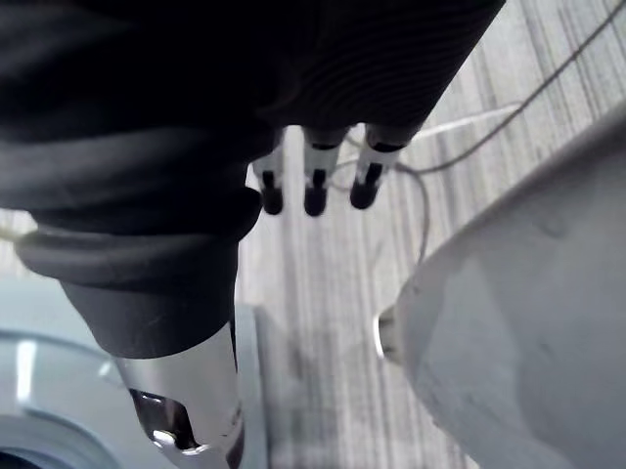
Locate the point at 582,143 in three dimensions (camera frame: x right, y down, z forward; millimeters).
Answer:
(85, -32, 89)

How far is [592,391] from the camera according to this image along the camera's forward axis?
0.273ft

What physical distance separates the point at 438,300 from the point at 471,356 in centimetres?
2.6

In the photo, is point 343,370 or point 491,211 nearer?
point 491,211

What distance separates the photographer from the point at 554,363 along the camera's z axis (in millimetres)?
92

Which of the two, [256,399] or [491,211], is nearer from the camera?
[491,211]

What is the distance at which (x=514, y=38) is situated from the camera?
478 millimetres

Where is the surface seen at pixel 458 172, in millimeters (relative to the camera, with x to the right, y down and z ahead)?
(253, -123, 485)

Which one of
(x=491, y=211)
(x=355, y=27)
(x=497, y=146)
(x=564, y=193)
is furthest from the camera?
(x=497, y=146)

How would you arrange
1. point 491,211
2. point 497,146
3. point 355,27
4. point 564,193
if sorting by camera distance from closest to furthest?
point 355,27
point 564,193
point 491,211
point 497,146

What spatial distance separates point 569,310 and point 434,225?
16.77 inches

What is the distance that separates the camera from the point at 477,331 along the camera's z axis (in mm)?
116

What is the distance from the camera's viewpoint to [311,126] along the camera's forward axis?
84 mm

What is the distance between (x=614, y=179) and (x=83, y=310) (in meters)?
0.131

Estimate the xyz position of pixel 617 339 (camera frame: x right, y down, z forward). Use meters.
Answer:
(0.083, 0.025, 0.077)

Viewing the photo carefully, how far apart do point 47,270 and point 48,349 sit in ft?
1.072

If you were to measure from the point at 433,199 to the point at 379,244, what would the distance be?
0.383ft

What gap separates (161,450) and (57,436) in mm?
315

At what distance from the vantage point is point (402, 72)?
69 millimetres

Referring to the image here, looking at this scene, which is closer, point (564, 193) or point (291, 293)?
point (564, 193)

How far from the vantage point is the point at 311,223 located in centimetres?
59.5

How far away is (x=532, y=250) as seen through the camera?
0.322 ft

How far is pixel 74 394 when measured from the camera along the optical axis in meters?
0.295
